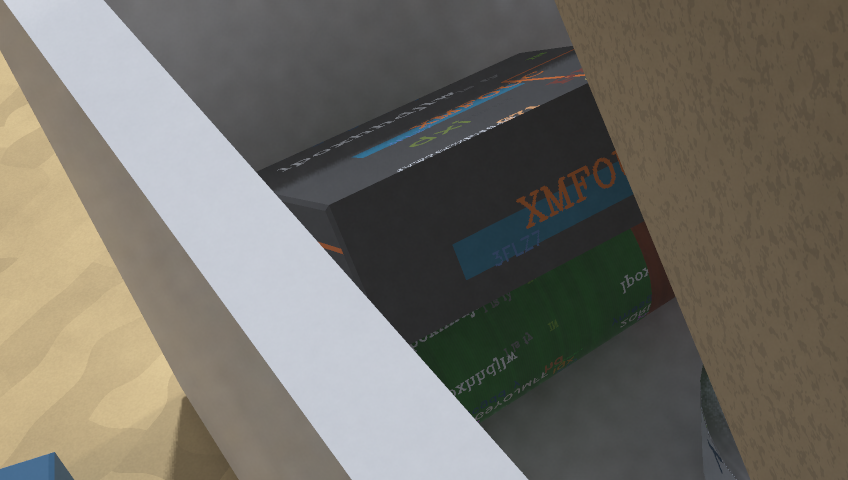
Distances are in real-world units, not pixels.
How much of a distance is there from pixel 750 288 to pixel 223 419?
0.122m

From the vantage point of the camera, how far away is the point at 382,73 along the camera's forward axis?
0.987ft

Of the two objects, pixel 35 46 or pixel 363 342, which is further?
pixel 35 46

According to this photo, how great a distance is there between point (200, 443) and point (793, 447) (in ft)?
0.731

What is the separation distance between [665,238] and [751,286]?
0.087 feet

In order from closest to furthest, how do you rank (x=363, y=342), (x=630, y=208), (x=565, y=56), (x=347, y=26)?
(x=363, y=342)
(x=630, y=208)
(x=565, y=56)
(x=347, y=26)

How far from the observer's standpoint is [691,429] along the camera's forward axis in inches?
11.41

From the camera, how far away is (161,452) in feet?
1.063

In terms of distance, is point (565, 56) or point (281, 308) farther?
point (565, 56)

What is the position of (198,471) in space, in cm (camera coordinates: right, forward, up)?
(-6.2, 31.7, -6.4)

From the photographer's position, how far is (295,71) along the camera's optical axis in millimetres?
286

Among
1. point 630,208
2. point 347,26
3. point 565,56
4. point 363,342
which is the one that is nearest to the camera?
point 363,342

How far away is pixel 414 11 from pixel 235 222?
185 mm

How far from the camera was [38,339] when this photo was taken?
367 millimetres

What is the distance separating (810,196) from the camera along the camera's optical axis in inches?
4.30

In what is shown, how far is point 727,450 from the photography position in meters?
0.246

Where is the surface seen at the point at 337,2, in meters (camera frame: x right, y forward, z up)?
(-0.021, 0.282, 0.059)

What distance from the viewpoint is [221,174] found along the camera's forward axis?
12.7 cm

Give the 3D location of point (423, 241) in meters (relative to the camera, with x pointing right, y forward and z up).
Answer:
(0.000, 0.200, 0.000)

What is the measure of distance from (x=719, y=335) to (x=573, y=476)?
14.9cm

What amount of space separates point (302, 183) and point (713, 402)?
104 mm

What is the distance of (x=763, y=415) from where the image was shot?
137mm
